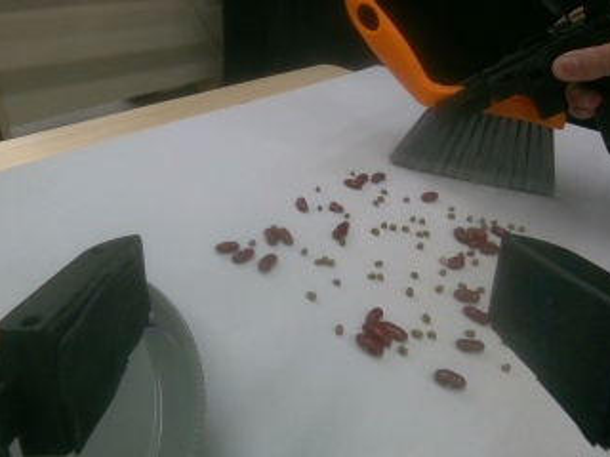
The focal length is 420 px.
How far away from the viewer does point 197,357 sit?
0.559ft

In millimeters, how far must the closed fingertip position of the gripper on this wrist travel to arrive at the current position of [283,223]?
193

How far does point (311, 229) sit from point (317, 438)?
0.499 feet

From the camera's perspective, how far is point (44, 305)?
0.200ft

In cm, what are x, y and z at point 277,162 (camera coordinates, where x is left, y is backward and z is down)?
(2.6, -37.9, -6.0)

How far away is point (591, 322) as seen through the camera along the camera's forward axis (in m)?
0.07

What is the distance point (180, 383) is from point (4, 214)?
0.20 meters

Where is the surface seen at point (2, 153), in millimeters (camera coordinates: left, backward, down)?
(294, -382, -73)

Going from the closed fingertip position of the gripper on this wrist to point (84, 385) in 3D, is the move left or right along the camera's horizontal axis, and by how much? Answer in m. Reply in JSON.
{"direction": "left", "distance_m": 0.038}

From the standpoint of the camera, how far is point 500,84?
32.4 centimetres

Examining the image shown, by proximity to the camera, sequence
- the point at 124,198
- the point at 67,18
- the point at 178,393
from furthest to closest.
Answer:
1. the point at 67,18
2. the point at 124,198
3. the point at 178,393

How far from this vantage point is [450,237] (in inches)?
12.39

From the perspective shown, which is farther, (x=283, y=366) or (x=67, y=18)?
(x=67, y=18)

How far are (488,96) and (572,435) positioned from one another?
242 mm

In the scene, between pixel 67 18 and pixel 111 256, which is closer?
pixel 111 256

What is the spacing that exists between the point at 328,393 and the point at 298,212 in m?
0.15

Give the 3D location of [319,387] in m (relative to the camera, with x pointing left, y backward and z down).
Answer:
(-0.007, -0.203, 0.078)

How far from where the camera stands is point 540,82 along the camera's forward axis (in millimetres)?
310

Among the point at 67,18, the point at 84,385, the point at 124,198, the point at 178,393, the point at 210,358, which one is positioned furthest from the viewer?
the point at 67,18

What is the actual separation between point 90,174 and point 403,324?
0.27 m

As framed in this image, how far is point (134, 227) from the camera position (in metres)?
0.28

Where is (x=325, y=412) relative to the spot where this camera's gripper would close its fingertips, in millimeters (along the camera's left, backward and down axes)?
(-7, -79, 78)

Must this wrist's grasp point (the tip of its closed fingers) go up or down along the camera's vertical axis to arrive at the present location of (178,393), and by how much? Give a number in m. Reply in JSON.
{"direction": "down", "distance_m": 0.065}

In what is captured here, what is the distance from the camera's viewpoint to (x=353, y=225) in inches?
12.34

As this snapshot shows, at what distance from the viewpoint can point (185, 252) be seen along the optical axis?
269 mm

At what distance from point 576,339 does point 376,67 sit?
644mm

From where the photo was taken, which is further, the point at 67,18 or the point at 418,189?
the point at 67,18
